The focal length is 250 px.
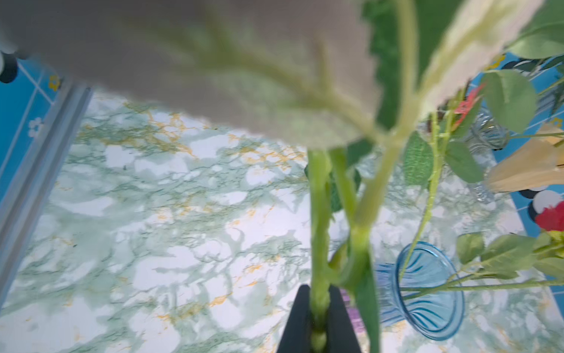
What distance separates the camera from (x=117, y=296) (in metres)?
0.416

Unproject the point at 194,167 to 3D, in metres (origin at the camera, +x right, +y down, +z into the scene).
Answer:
(-0.165, -0.019, 0.514)

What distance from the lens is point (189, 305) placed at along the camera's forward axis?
0.431 m

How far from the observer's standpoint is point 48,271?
1.349 ft

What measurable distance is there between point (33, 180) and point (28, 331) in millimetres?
204

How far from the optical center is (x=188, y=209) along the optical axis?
48.2cm

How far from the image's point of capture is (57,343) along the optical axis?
38.6 centimetres

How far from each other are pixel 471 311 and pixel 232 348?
1.701 ft

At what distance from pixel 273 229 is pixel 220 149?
191mm

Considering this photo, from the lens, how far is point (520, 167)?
54.4 centimetres

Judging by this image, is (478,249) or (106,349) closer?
(478,249)

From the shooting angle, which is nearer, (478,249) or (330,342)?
(330,342)

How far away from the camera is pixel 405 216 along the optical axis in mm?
595

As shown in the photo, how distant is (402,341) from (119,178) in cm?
59.3

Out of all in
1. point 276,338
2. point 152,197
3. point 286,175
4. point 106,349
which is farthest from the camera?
point 286,175

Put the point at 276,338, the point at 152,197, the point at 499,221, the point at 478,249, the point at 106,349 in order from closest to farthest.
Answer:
the point at 478,249 → the point at 106,349 → the point at 276,338 → the point at 152,197 → the point at 499,221

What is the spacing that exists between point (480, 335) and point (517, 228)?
0.357m

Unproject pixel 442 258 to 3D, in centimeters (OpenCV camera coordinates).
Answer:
(21.6, 10.3, 32.2)

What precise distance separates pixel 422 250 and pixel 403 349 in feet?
0.891

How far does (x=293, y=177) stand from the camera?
0.559m

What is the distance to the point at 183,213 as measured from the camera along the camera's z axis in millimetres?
478

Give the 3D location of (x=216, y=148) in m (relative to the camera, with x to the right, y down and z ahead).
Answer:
(-0.131, -0.057, 0.540)

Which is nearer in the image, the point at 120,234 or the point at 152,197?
the point at 120,234
